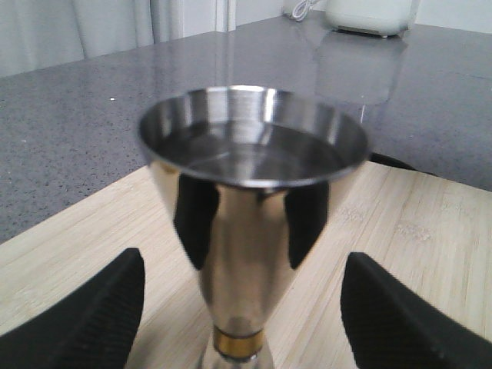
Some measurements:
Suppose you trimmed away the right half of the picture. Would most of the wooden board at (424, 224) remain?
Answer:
no
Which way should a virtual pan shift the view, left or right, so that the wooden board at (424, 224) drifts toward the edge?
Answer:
left
